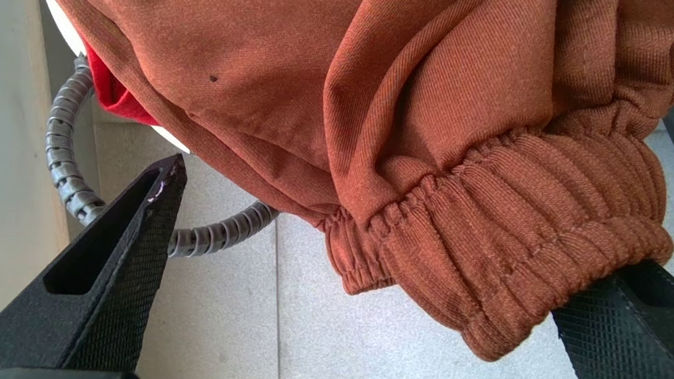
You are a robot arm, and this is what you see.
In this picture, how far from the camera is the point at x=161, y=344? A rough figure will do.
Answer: roughly 63 centimeters
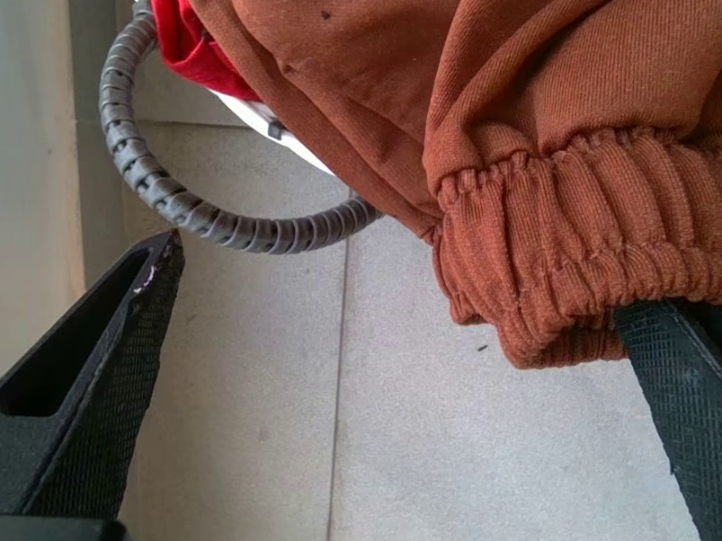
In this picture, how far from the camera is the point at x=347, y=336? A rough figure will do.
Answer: roughly 63 centimeters
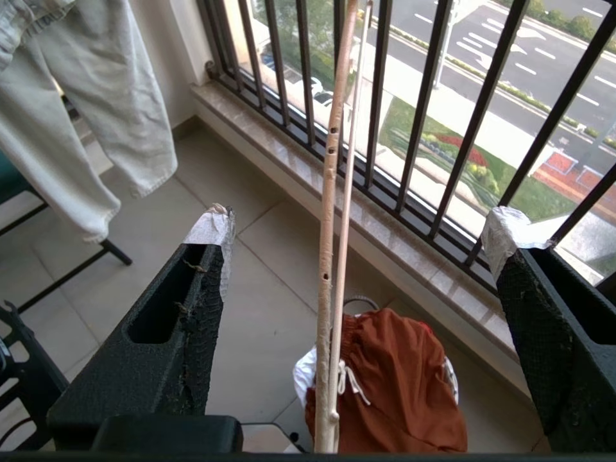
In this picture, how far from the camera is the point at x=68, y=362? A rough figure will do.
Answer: roughly 145 centimeters
